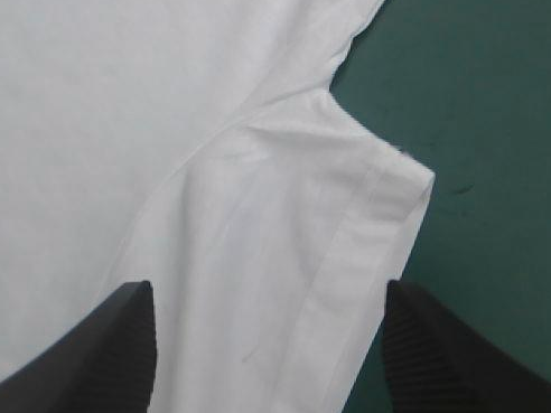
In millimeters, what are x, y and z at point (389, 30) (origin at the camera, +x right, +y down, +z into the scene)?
(50, -77, 241)

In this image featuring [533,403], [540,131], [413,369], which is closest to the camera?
[533,403]

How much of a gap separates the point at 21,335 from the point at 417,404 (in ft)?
0.710

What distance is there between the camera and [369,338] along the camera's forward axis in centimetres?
24.2

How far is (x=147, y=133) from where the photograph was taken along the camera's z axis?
25.0cm

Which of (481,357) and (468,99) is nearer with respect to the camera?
(481,357)

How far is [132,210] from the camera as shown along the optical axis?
0.246 meters

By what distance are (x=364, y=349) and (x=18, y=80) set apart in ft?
0.664

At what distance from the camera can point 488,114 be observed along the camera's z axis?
0.771ft

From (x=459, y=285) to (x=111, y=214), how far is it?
15.4cm

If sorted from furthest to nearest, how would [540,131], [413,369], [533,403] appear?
1. [540,131]
2. [413,369]
3. [533,403]

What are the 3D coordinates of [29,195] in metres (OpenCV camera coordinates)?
(-0.116, -0.005, 0.260)

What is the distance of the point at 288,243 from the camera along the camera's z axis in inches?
9.66

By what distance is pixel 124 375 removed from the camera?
0.332 ft

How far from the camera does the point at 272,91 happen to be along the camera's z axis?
0.244m

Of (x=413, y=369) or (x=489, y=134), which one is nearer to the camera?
(x=413, y=369)

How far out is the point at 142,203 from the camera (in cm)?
24.7

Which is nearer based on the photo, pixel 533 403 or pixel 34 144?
pixel 533 403

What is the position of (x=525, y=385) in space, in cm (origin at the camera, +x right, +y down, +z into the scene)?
(3.5, 2.5, 8.1)

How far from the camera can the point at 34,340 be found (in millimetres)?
262

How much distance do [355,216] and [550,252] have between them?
79mm

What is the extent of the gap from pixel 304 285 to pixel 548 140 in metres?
0.118
